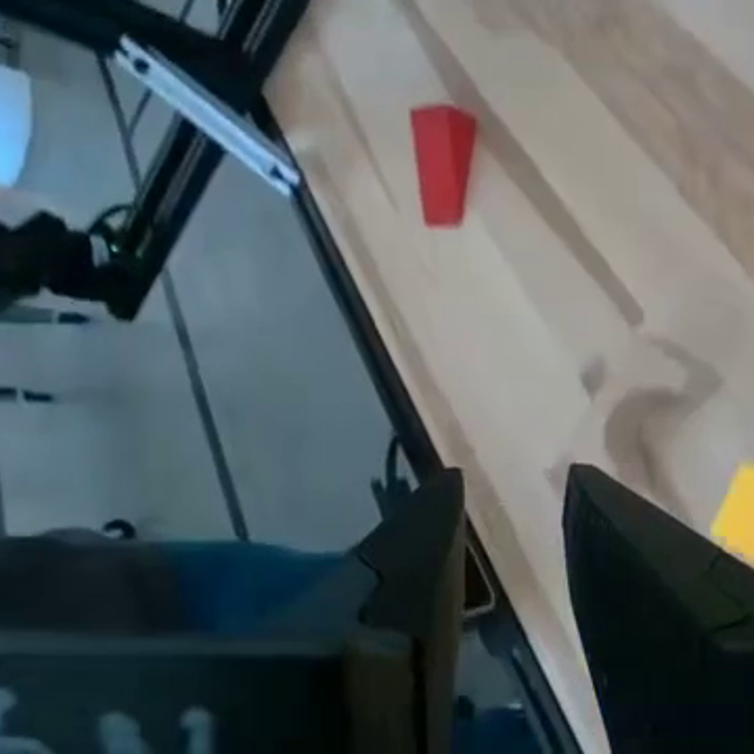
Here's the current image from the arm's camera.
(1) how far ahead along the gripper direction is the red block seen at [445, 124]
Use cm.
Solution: 30.1 centimetres or so.
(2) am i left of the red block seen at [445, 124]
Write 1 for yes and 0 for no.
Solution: 0
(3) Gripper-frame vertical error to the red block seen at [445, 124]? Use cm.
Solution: Move 5.6 centimetres up.
